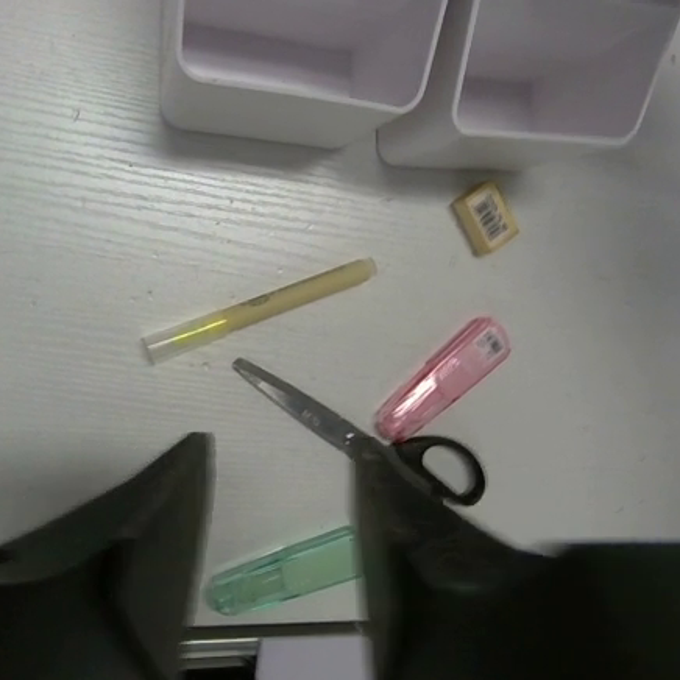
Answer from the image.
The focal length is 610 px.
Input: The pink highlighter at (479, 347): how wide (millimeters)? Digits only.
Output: 25
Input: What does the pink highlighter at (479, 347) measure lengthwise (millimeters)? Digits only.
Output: 88
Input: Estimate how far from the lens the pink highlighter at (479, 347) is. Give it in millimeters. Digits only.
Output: 327
